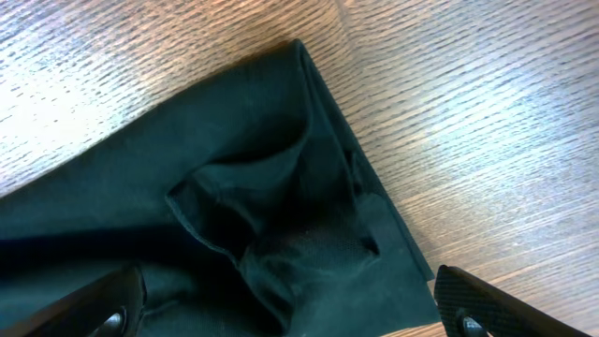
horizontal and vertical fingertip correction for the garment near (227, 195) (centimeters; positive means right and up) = [-3.1, +0.3]
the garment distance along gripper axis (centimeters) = 4.8
